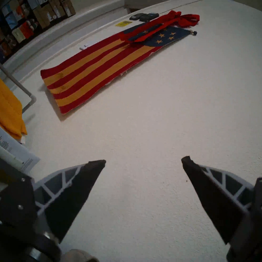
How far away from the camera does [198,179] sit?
8.5cm

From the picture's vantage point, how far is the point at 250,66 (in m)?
0.375

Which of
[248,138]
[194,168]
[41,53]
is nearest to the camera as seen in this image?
[194,168]

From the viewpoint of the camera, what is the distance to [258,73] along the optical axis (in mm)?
351

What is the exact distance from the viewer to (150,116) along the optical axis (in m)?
0.365

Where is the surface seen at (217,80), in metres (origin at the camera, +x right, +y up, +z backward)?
(0.282, 0.167, -0.375)

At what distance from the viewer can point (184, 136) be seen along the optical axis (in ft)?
1.021

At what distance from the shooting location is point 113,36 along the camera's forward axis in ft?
2.157

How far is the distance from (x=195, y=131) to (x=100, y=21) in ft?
6.023

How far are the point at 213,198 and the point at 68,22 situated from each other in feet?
6.189

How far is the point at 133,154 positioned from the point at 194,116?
0.195 metres

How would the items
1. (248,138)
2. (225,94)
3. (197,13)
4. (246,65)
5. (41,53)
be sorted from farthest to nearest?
(41,53) > (197,13) > (246,65) > (225,94) > (248,138)

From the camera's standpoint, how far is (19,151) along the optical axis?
0.249 metres

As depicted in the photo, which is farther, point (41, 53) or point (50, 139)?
point (41, 53)

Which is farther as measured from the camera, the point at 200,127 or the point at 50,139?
the point at 50,139

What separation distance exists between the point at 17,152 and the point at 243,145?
0.507 m

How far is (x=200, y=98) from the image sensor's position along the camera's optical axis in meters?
0.356

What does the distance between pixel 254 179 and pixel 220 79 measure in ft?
1.066

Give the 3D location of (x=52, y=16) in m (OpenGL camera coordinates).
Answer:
(-1.002, 1.403, -1.273)

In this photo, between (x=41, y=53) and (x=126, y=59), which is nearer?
(x=126, y=59)

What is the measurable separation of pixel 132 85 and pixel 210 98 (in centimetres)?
25.9

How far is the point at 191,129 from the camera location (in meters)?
0.315

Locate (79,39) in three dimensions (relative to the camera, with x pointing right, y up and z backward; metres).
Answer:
(-0.349, 0.602, -0.780)
